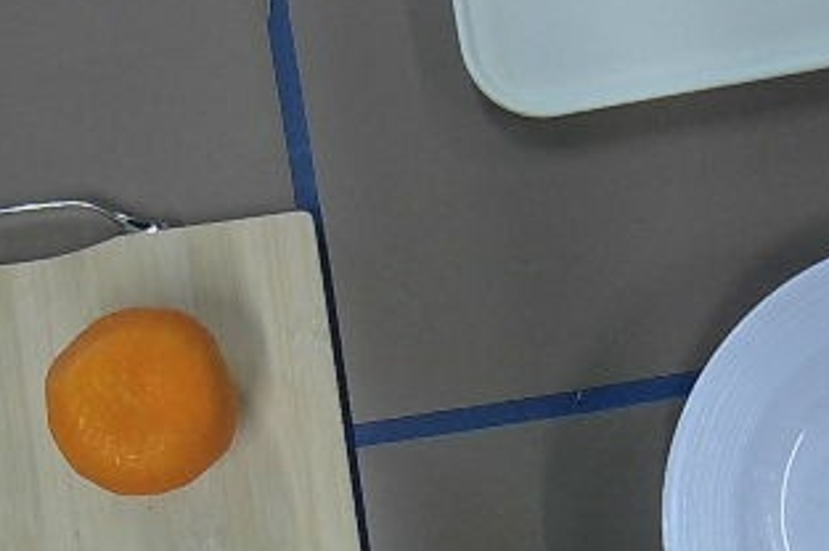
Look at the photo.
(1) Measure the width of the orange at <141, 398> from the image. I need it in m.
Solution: 0.070 metres.
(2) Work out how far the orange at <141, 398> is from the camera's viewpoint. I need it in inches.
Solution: 17.6 inches.
